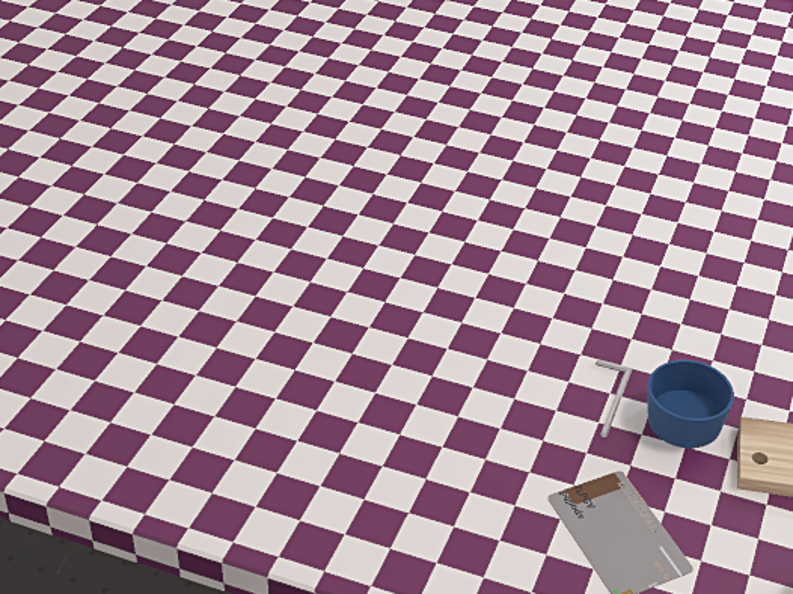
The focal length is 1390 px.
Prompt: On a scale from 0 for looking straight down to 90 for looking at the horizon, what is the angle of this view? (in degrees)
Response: Roughly 49 degrees.

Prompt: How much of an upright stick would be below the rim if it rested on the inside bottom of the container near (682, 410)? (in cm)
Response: Roughly 2 cm.

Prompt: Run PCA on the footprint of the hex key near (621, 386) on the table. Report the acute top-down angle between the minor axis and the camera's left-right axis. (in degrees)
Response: Roughly 21 degrees.

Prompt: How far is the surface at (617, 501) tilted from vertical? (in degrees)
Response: Roughly 90 degrees.

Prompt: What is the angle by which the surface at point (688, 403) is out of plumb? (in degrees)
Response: Roughly 90 degrees.

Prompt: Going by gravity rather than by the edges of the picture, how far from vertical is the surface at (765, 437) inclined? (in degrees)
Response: Roughly 90 degrees.

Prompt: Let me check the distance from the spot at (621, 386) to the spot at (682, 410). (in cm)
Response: Roughly 4 cm.

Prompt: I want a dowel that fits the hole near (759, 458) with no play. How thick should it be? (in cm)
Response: Roughly 1 cm.

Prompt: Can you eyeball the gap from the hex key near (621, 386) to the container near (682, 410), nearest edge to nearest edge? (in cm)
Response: Roughly 2 cm.

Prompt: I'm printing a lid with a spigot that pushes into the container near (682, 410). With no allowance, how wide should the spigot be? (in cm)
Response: Roughly 5 cm.

